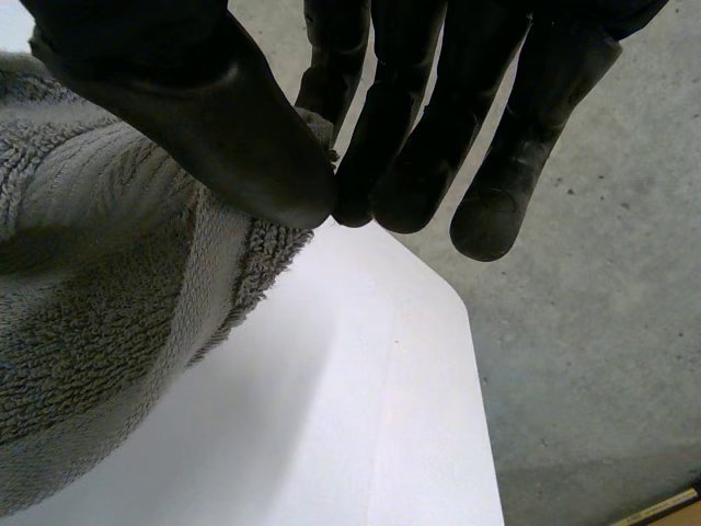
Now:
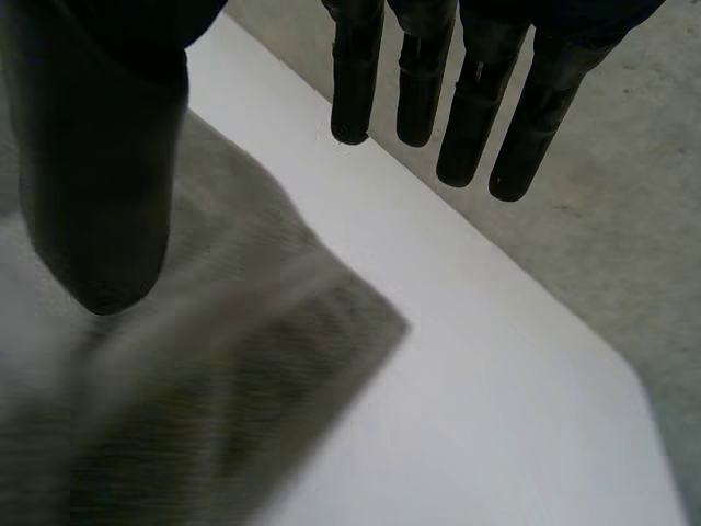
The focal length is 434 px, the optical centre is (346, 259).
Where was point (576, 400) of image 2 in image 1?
[401, 321]
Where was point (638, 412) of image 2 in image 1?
[466, 327]
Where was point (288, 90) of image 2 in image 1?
out of view
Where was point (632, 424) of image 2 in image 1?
[458, 339]
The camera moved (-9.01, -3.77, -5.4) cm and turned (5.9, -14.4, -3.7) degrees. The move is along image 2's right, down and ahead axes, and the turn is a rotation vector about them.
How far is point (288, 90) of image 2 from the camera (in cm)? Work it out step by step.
In image 1: out of view, so can't triangulate
Depth by eye ≈ 64.7 cm
